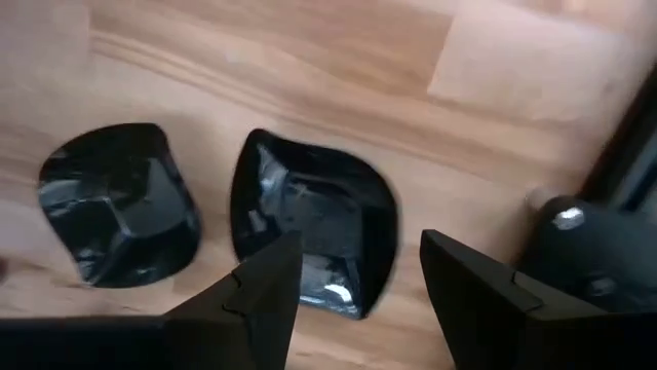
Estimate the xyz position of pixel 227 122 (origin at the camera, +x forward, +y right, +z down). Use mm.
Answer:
(175, -56, -33)

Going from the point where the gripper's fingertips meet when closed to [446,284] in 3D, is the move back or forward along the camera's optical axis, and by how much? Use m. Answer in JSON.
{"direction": "back", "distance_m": 0.022}

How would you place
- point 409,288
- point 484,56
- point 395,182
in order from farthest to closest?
point 409,288, point 395,182, point 484,56

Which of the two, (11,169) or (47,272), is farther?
(47,272)

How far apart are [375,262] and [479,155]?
7.6 cm

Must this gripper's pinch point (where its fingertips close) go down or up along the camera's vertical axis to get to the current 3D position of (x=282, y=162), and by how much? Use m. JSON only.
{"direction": "up", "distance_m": 0.030}

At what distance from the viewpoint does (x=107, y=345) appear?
0.035 m

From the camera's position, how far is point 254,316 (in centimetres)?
6.1

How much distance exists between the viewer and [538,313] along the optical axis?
56mm

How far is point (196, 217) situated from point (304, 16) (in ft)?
0.369

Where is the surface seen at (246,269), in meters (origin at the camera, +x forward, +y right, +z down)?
(0.076, -0.020, 0.019)

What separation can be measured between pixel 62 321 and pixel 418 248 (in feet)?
0.561

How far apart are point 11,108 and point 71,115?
0.118 ft

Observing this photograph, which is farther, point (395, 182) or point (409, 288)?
point (409, 288)

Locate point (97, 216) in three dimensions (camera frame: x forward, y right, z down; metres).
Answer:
(0.173, -0.125, 0.016)

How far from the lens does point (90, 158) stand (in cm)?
16.3

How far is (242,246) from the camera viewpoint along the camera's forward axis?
179mm

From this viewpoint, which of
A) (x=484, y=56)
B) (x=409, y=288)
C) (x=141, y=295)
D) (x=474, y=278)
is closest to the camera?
(x=474, y=278)

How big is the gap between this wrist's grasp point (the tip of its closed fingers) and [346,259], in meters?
0.066

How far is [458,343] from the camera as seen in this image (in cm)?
8.2

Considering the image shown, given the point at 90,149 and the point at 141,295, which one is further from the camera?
the point at 141,295

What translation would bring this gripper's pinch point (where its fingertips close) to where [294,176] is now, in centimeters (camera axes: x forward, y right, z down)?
(5.7, -3.1, -2.3)

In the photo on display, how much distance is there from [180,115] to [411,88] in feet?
0.395

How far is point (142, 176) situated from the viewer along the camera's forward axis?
0.535 ft

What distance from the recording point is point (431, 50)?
151 mm

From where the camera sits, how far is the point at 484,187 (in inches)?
6.64
